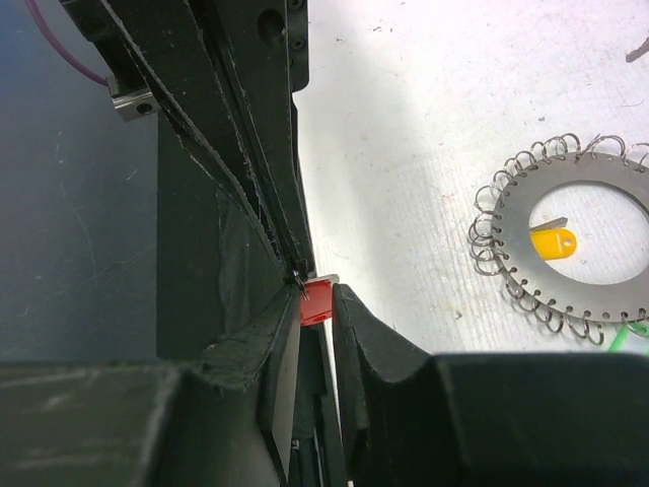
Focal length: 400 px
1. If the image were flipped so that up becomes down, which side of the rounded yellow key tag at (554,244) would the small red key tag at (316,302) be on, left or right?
Left.
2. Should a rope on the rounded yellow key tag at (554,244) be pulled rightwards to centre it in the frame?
No.
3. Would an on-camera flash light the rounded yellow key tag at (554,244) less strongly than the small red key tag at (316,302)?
Yes.
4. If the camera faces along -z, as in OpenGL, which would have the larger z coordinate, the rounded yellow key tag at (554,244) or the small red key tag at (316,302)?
The small red key tag.
